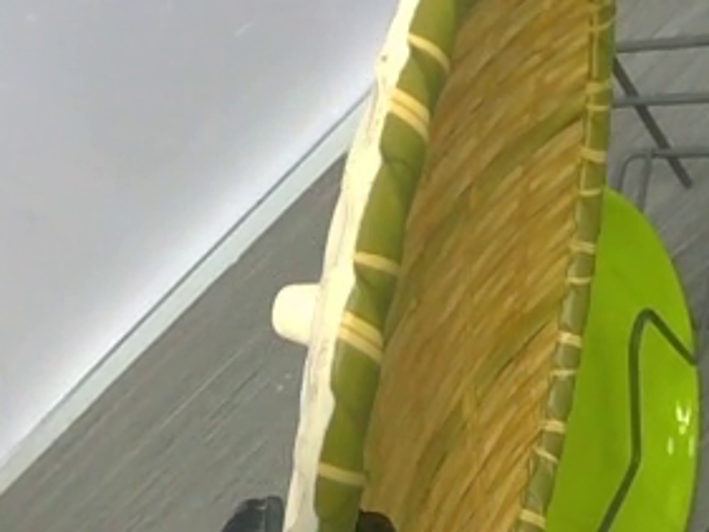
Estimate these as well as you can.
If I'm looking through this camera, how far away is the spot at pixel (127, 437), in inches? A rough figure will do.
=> about 20 in
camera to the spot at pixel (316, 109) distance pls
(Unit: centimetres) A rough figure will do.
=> about 51 cm
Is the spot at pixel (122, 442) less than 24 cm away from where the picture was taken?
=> no
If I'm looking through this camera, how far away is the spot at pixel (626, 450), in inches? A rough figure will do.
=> about 12 in
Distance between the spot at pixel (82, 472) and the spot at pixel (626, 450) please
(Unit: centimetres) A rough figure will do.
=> about 31 cm
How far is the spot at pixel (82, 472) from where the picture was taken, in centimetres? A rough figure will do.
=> about 53 cm
